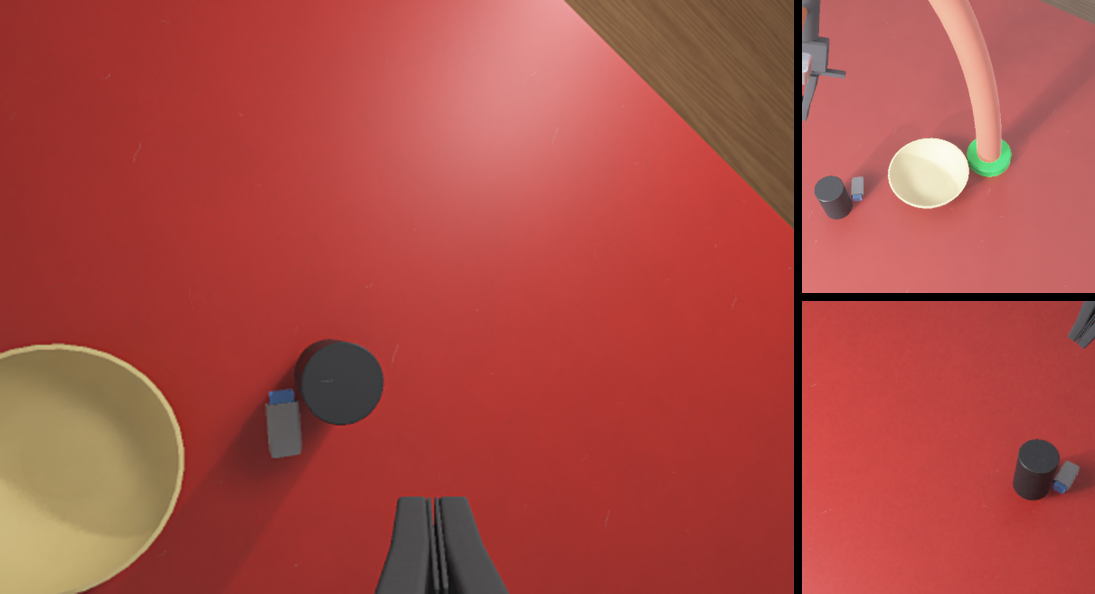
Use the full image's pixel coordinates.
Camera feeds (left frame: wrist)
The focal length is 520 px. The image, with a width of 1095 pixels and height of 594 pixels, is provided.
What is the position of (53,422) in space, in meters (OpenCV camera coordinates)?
(-0.238, 0.088, 0.358)

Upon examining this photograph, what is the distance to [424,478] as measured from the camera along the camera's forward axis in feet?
1.401

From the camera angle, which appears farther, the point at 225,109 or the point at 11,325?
the point at 225,109

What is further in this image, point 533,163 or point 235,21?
point 533,163

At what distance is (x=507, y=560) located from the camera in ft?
1.449

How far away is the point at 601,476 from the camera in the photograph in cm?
46.9

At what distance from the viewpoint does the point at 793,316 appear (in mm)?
535

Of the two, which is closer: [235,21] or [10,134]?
[10,134]

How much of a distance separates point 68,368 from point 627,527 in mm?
477

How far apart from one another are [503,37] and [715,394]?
1.302 ft

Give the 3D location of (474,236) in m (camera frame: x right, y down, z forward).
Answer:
(0.067, -0.053, 0.450)

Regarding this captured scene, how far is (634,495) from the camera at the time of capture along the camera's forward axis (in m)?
0.476

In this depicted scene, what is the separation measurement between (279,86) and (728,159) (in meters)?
1.450

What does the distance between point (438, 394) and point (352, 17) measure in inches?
12.79

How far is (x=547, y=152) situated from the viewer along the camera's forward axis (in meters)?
0.473

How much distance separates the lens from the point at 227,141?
0.402m

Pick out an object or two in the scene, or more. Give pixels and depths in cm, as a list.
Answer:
- bowl (79, 467): 36.1 cm
- cylinder (339, 381): 33.7 cm
- plug (285, 425): 38.7 cm

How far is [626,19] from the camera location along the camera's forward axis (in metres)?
1.371
